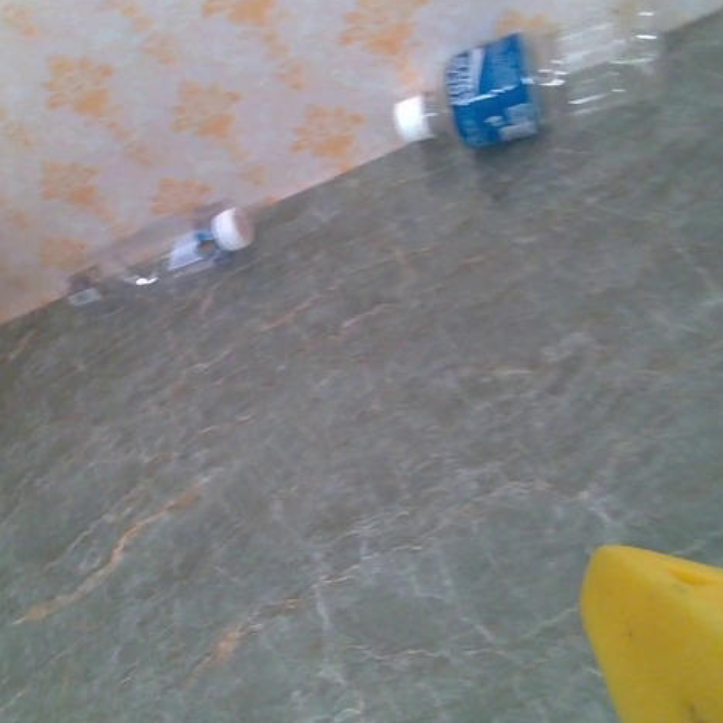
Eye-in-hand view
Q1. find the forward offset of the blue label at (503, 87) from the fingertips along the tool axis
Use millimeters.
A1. 336 millimeters in the pointing direction.

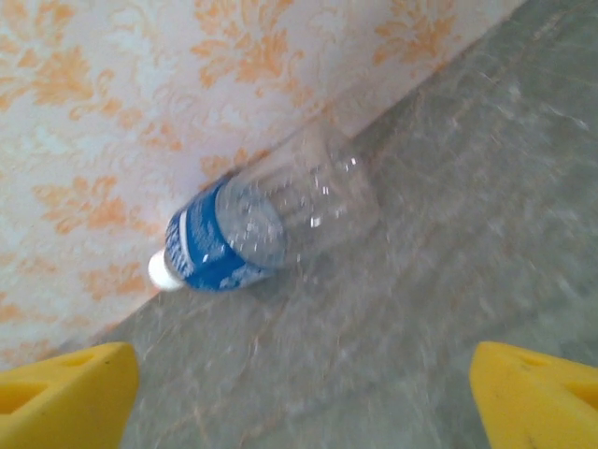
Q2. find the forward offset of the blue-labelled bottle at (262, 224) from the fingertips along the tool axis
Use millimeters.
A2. 119 millimeters in the pointing direction.

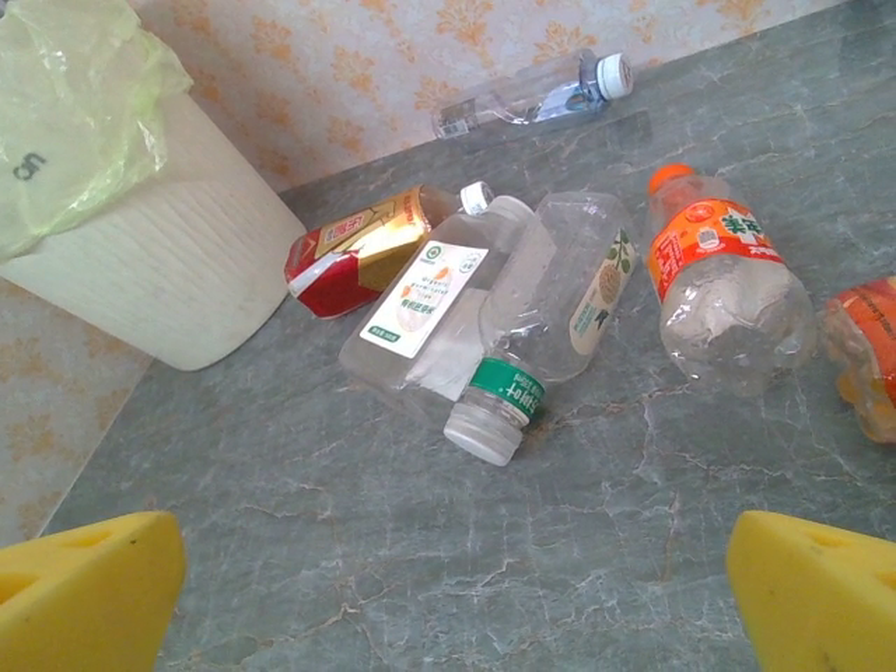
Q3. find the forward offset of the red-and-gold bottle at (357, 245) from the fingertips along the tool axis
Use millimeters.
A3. 345 millimeters in the pointing direction.

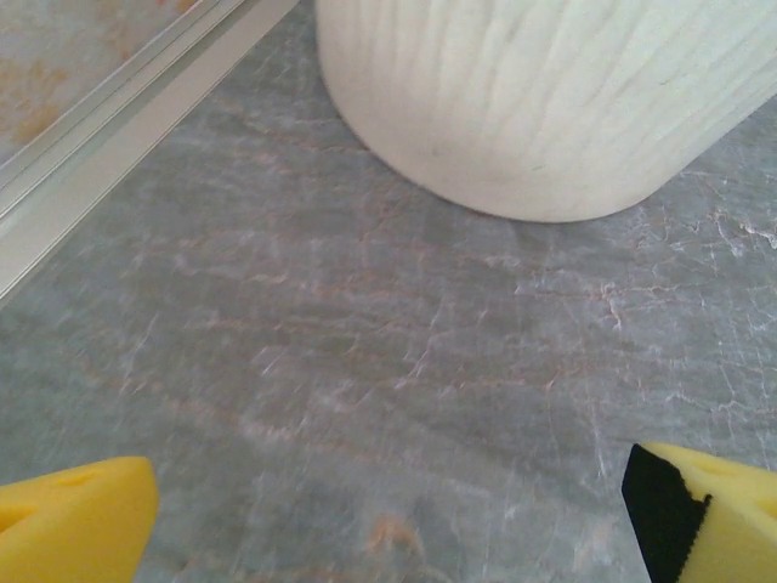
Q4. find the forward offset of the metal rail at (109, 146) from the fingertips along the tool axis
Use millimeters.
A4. 164 millimeters in the pointing direction.

